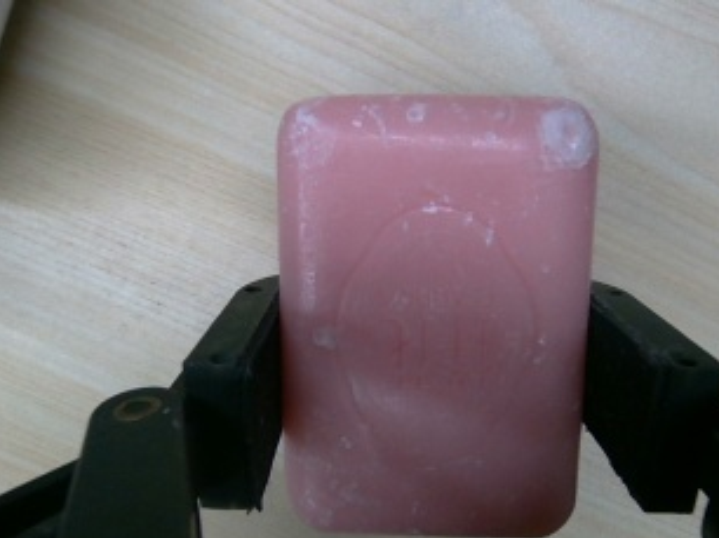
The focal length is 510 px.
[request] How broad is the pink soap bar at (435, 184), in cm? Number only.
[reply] 4.8
